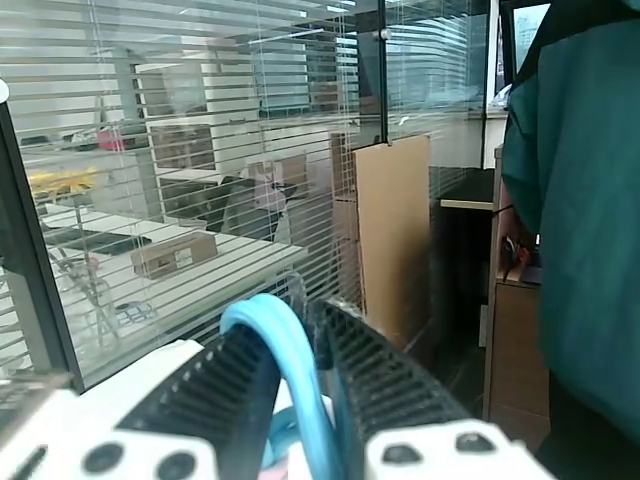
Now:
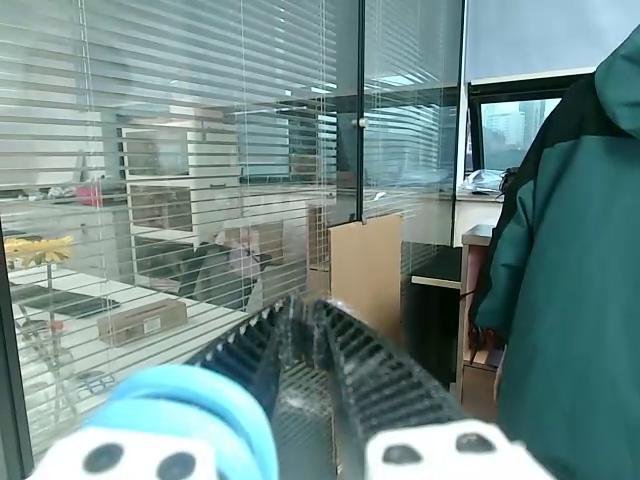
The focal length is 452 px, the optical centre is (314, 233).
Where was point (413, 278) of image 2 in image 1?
[442, 202]
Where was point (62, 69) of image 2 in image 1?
[68, 5]
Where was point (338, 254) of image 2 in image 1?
[364, 184]
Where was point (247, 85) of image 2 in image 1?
[259, 8]
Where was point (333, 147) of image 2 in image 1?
[354, 72]
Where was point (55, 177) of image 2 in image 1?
[76, 120]
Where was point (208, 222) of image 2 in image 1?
[230, 159]
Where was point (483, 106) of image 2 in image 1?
[516, 12]
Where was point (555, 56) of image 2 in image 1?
out of view
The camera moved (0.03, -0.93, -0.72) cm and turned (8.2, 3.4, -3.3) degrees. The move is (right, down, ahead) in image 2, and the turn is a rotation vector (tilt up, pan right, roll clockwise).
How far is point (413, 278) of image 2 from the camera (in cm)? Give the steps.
Same point in image 1: (442, 202)
Lens distortion: small
With the camera's turn undone = (442, 202) rotated by (-8.2, -3.4, 3.3) degrees = (413, 273)
Disparity in y = 273 − 278 = -5 px, too small to triangulate
Estimated depth ≈ 177.2 cm
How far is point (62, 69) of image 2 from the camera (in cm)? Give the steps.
Same point in image 1: (68, 5)
Lens distortion: small
With the camera's turn undone = (68, 5) rotated by (-8.2, -3.4, 3.3) degrees = (60, 61)
Disparity in y = 61 − 69 = -8 px, too small to triangulate
Estimated depth ≈ 65.6 cm
